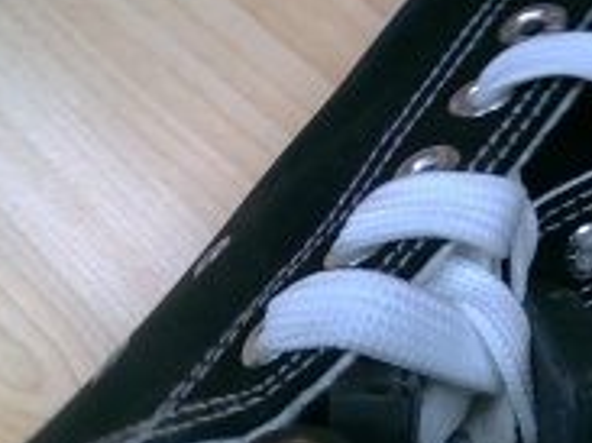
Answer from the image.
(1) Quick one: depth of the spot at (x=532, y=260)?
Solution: 10.5cm
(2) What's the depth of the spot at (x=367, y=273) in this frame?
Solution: 8.9cm
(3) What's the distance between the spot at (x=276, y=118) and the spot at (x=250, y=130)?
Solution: 0.7cm
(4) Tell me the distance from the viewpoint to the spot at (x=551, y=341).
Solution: 8.2cm
